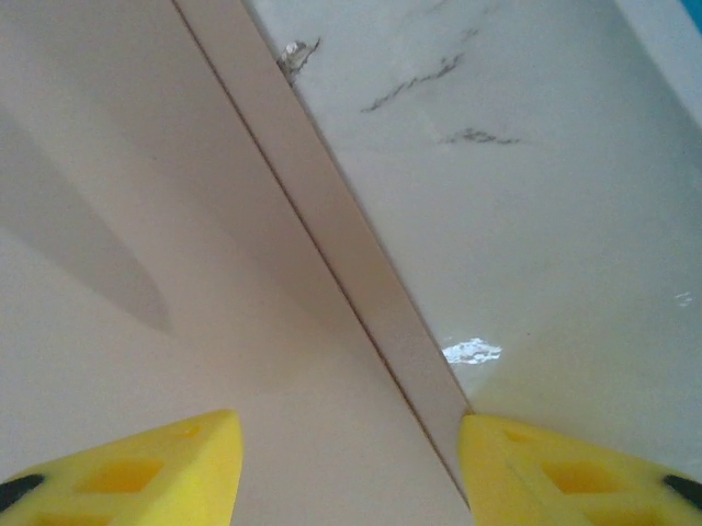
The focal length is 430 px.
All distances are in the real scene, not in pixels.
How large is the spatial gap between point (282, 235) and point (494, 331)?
0.04 meters

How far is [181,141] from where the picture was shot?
8.4cm

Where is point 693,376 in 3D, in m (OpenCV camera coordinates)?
(0.056, 0.018, 0.070)

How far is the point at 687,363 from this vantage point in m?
0.07

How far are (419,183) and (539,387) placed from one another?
1.74 inches

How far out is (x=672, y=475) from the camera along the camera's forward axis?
65 millimetres

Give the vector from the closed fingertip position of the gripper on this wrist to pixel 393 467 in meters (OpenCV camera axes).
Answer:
(0.009, 0.012, 0.009)

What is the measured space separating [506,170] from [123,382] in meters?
0.12

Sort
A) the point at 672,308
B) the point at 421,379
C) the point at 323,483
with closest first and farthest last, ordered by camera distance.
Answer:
the point at 672,308, the point at 421,379, the point at 323,483

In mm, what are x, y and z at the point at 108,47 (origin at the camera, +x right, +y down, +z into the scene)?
(-46, -42, 81)

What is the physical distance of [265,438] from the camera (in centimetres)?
11.2

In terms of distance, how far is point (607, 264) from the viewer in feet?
0.22

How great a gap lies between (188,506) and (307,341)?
0.126ft

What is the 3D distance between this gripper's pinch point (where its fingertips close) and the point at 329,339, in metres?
0.02

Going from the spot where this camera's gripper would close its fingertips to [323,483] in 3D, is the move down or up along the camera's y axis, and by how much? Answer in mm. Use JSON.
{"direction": "down", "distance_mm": 21}

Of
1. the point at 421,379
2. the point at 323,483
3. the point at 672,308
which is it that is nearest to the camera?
the point at 672,308

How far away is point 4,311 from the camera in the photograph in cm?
12.5

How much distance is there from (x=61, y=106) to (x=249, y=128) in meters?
0.04

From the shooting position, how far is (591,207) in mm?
64

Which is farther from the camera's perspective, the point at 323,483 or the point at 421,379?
the point at 323,483

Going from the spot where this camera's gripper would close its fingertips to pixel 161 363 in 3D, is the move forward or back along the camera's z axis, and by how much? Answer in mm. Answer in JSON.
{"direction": "forward", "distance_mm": 20}

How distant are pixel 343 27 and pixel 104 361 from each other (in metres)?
0.11

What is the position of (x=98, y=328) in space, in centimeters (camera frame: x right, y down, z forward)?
(-7.0, 1.7, 11.8)

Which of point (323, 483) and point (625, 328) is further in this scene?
point (323, 483)

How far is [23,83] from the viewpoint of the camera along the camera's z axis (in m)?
0.09

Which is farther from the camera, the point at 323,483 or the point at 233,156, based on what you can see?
the point at 323,483

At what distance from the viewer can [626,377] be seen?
0.241ft
